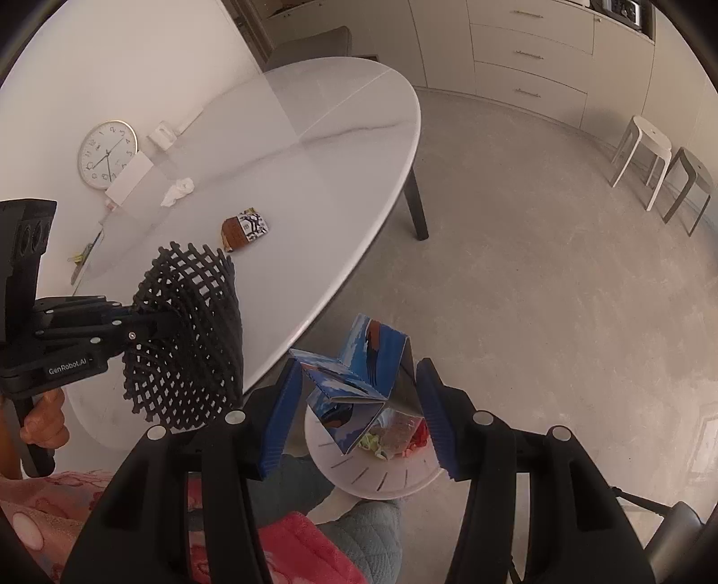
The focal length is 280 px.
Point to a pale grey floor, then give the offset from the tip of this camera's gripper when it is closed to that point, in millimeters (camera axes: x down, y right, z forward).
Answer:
(539, 252), offset (-220, 749, 831)

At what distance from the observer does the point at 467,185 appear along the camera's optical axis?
3.911ft

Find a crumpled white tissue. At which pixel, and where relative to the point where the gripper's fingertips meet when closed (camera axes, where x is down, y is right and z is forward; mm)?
[178, 190], offset (-250, -363, 314)

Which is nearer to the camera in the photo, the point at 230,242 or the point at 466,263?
the point at 230,242

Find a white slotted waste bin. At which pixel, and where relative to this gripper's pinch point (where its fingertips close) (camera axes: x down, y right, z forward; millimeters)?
[382, 467], offset (315, 48, 361)

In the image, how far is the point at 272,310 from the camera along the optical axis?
27.7cm

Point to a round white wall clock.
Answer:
[108,155]

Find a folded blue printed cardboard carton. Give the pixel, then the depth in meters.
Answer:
(359, 382), 0.128 meters

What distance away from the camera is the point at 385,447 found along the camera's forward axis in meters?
0.557

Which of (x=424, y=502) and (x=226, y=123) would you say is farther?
(x=424, y=502)

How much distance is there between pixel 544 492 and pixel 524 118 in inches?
81.31

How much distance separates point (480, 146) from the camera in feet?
4.210

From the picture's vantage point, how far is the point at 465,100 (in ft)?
4.996

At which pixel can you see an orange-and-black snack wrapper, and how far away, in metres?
[245, 228], 0.320 metres

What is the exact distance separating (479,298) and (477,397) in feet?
1.188

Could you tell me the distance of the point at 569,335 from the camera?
0.801 m

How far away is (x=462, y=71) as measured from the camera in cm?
133.9

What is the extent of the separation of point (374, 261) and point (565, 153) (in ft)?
4.391

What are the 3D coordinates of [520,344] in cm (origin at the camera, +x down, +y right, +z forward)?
(17.1, 57.7, 85.0)

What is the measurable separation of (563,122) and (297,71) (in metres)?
1.697

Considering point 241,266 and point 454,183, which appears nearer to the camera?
point 241,266

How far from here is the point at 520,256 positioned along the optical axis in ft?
3.207

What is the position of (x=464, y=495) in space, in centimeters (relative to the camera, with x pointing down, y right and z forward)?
(65.1, 34.9, 68.6)
